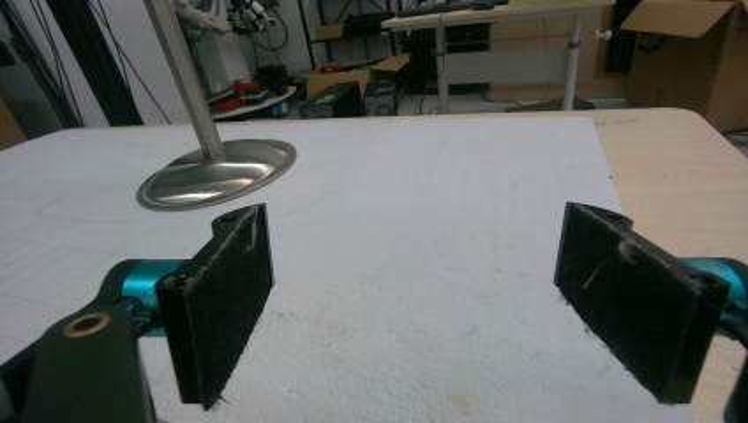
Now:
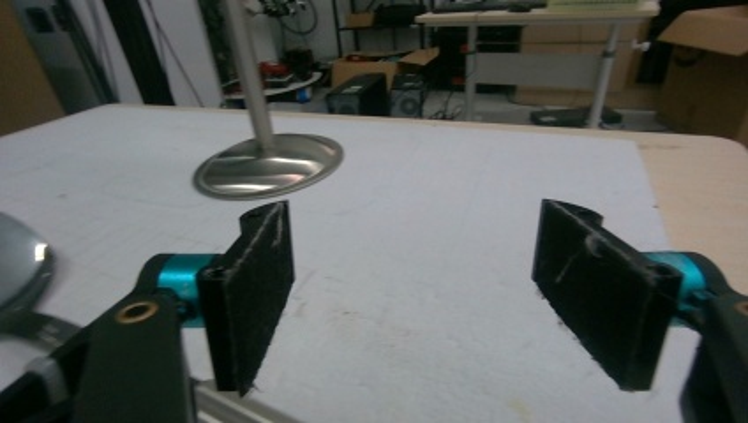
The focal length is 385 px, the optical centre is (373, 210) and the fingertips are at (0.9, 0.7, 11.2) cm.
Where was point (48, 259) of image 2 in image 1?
out of view
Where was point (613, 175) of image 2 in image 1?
[567, 151]
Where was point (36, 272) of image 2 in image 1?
out of view
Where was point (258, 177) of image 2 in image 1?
[204, 184]
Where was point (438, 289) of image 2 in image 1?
[382, 282]
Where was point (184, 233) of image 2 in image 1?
[120, 249]
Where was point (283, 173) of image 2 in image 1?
[230, 179]
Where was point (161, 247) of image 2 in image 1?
[93, 265]
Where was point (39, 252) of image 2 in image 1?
out of view
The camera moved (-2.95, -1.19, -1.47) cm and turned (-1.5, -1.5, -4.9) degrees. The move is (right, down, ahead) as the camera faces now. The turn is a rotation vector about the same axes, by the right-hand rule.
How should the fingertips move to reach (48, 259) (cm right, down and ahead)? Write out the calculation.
Match in image 1: out of view, so can't triangulate
Estimated depth ≈ 25.5 cm
Right of the camera ≈ -21.8 cm
Down from the camera ≈ 3.3 cm
From the fingertips = (right, down, depth) - fingertips = (-21.8, 3.3, 25.5) - (0.9, 0.7, 11.2) = (-22.7, 2.6, 14.3) cm
Between the fingers? no
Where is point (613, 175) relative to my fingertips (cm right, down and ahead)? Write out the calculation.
Match in image 1: (567, 151)
Lens distortion: small
Without the rotation = (567, 151) rotated by (1.5, 1.5, 4.9) degrees = (585, 157)
Shift in x = 585 - 613 = -28 px
Pixels from centre = 585 - 373 = 212 px
Depth = (focal length × move right - pixels from centre × move ahead) / shift = (385 × (-2.95) - 212 × (-1.47)) / (-28) = (-1135.75 - (-311.64)) / (-28) = -824.11 / (-28) = 29.4 cm
Right of the camera ≈ 18.5 cm
Down from the camera ≈ -2.8 cm
From the fingertips = (right, down, depth) - fingertips = (18.5, -2.8, 29.4) - (0.9, 0.7, 11.2) = (17.6, -3.5, 18.2) cm
Between the fingers? no
